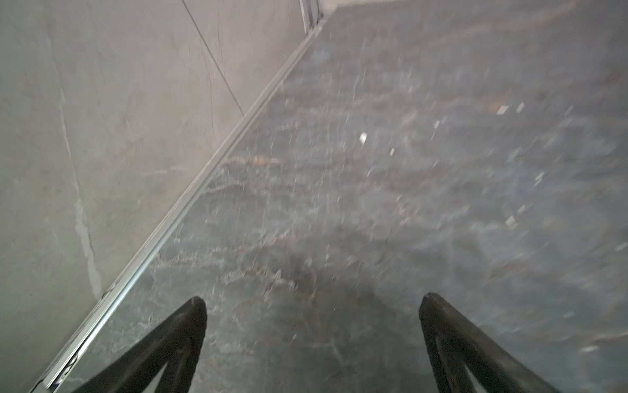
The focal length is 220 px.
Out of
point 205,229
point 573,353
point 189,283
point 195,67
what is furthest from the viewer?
point 195,67

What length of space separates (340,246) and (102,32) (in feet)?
0.941

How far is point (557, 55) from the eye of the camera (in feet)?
0.772

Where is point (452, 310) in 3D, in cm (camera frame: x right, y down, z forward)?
(5.0, 4.2, 8.0)

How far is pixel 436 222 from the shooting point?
166mm

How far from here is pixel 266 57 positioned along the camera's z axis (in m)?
0.401

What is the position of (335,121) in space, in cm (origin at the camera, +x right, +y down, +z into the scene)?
(2.5, -7.0, 25.3)

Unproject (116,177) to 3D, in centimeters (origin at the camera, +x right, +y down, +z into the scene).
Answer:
(-21.5, -0.9, 23.9)

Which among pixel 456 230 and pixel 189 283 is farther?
pixel 189 283

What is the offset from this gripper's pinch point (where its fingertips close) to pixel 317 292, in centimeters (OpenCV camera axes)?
(0.3, 2.0, 6.4)

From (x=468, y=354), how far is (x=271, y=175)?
7.65 inches

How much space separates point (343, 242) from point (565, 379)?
0.130m

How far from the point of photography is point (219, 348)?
0.151 meters

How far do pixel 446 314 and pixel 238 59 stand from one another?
395 mm

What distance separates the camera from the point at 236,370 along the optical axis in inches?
5.60

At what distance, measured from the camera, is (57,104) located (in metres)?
0.192

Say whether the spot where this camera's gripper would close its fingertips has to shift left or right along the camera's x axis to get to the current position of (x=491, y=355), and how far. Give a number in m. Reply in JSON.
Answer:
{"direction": "right", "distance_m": 0.051}

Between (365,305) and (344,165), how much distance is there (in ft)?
0.379

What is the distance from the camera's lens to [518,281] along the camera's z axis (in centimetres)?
13.6

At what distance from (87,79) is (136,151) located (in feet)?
0.239

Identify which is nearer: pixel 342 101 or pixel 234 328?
pixel 234 328

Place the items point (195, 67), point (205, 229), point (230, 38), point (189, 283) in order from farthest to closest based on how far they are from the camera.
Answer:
point (230, 38), point (195, 67), point (205, 229), point (189, 283)

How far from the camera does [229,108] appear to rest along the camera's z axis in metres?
0.352

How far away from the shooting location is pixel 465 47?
0.278 m

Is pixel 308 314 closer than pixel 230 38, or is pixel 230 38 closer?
pixel 308 314

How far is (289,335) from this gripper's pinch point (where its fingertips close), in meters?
0.069

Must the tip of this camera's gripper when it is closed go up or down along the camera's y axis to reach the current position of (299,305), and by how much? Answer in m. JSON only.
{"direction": "down", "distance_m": 0.028}
